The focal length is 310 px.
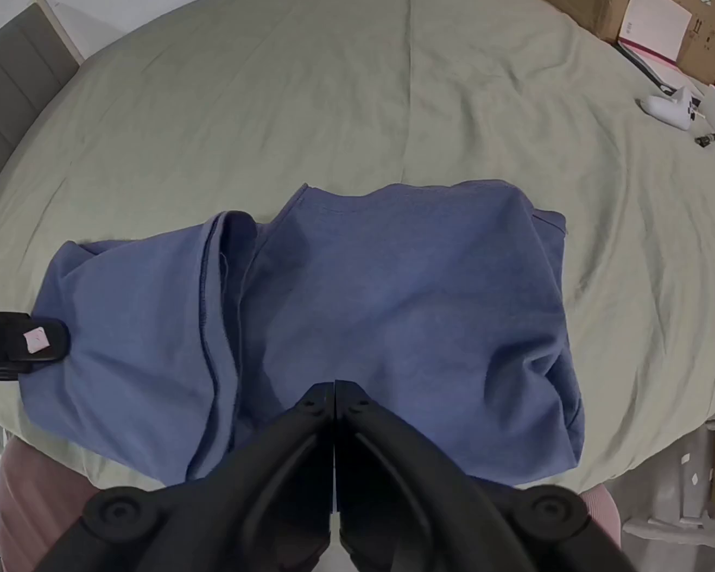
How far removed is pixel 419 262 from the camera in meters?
0.181

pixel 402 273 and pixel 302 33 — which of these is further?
pixel 302 33

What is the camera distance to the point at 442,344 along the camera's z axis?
0.170 m

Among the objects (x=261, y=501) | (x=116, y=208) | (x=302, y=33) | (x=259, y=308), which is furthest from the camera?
(x=302, y=33)

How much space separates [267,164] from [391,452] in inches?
9.40

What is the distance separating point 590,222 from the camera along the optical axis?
197mm

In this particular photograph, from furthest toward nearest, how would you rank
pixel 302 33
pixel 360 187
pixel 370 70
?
pixel 302 33
pixel 370 70
pixel 360 187

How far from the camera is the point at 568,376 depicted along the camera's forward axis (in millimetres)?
156

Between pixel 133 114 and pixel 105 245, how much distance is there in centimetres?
24.0

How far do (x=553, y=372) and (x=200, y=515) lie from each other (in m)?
0.187

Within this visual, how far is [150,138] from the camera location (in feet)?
0.926

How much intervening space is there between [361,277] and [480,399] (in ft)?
0.324

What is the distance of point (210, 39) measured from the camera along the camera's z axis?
38.3cm

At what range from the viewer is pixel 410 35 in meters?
0.313

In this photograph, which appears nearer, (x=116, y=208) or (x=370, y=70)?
(x=116, y=208)

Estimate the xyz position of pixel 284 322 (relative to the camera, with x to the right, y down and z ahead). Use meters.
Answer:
(-0.045, 0.023, 0.186)

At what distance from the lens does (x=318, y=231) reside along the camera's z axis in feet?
0.650

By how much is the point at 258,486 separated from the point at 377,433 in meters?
0.033

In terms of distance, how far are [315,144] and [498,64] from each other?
0.250 meters

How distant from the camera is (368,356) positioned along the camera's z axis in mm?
174

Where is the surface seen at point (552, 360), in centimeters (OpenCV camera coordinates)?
(11.4, 4.5, 15.6)

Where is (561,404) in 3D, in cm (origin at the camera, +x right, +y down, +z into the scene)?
(12.3, 7.3, 15.2)
